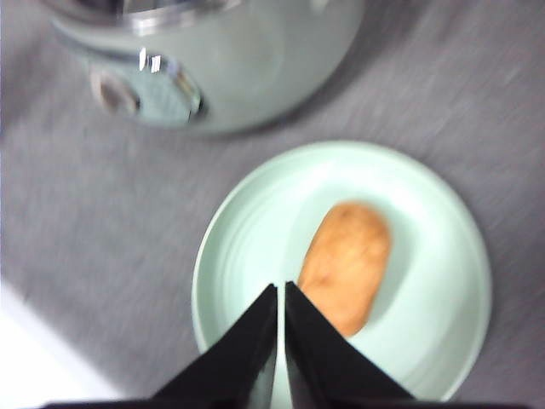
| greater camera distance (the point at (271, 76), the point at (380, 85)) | the point at (380, 85) |
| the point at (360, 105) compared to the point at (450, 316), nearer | the point at (450, 316) |
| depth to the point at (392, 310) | 27.2 centimetres |
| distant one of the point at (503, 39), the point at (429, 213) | the point at (503, 39) |
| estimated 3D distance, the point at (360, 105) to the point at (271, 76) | 10.1 centimetres |
